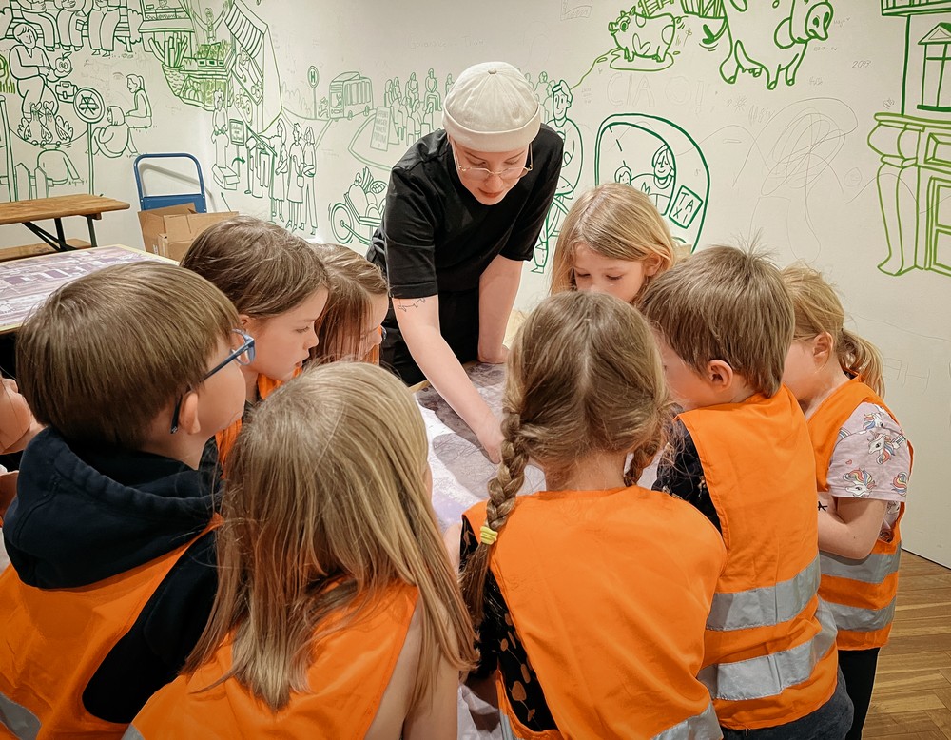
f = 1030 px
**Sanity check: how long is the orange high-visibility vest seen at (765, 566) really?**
About 1.4 feet.

